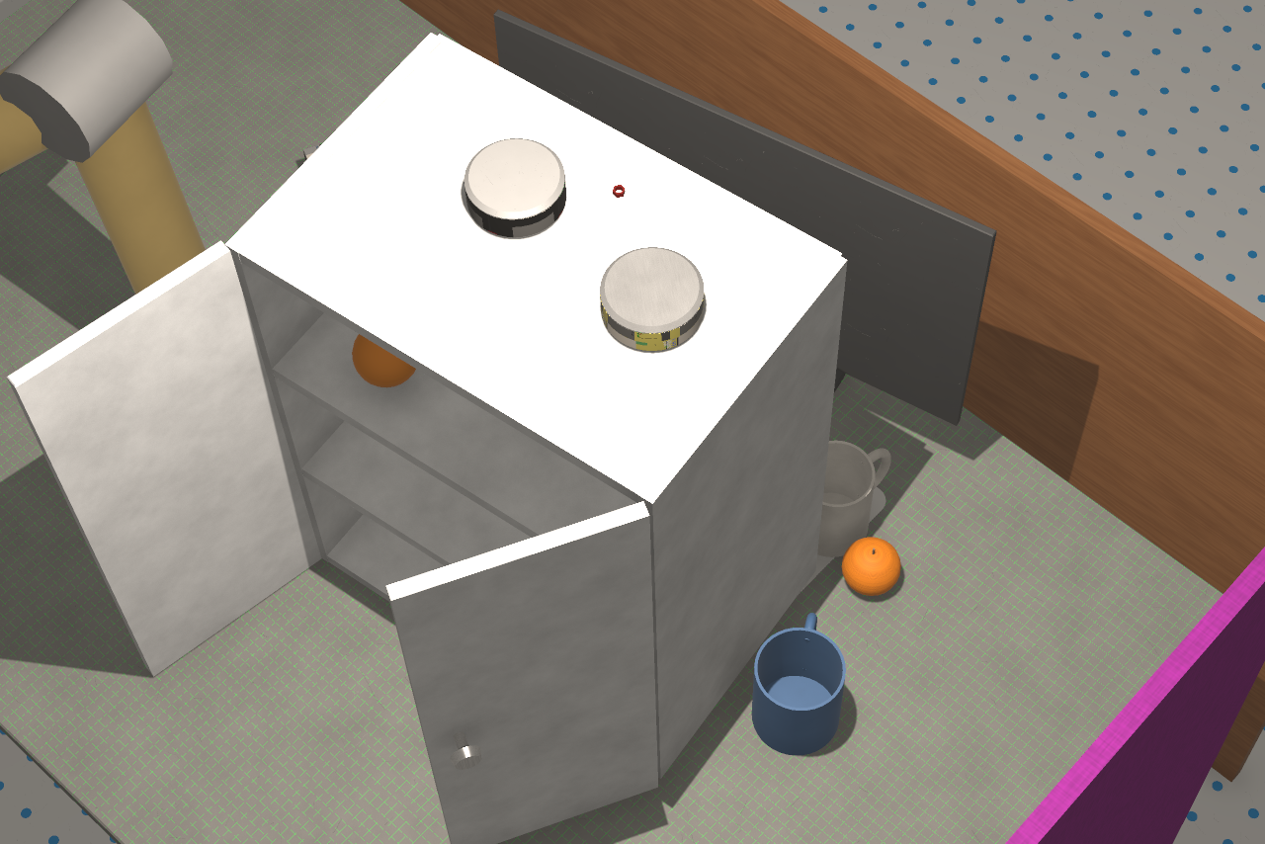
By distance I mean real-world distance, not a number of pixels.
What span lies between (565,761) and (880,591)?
0.407m

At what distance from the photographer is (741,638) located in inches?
88.47

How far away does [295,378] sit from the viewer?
206.1cm

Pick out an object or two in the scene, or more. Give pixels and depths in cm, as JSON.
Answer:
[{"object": "mug", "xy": [846, 488], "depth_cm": 239.9}]

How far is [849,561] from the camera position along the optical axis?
7.630ft

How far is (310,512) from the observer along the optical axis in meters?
2.302

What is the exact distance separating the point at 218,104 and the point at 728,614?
98.8cm

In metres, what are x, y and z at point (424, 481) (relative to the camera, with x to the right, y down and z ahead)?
(-0.203, 0.058, 2.212)

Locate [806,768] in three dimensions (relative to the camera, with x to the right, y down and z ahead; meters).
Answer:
(0.174, 0.345, 2.259)

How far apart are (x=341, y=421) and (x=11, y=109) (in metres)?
0.433

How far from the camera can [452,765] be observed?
2.030 metres

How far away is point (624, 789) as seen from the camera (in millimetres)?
2220

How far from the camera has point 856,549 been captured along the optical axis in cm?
232.6

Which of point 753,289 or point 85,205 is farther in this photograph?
point 85,205

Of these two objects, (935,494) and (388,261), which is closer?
(388,261)

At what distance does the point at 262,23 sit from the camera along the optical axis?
2781mm

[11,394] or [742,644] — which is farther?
[11,394]

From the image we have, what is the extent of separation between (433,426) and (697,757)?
47.4cm
